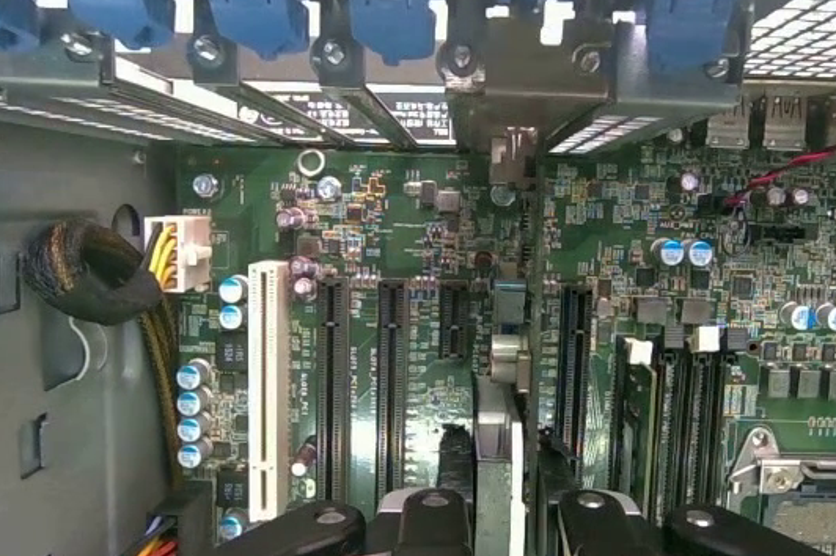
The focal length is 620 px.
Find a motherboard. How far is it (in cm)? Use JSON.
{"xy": [442, 237], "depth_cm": 20.9}
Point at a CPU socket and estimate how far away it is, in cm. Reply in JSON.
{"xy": [833, 512], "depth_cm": 21.6}
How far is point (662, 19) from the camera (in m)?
0.085
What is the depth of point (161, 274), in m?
0.179
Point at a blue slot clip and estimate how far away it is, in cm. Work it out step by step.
Position in the image: (395, 11)
Edges: (349, 14), (434, 14)
Apparent size = 434 - 349 = 85 px
Physical size: about 1.2 cm
Distance from the camera = focal length * physical size / apparent size = 620 * 1.2 / 85 = 8.8 cm
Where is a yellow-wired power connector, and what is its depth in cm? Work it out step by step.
Position in the image: (179, 253)
Edges: (176, 216), (181, 293)
Apparent size = sqrt((181 - 176)^2 + (293 - 216)^2) = 77 px
Physical size: about 2.3 cm
Distance from the camera = focal length * physical size / apparent size = 620 * 2.3 / 77 = 18.5 cm
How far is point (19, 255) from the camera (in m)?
0.147
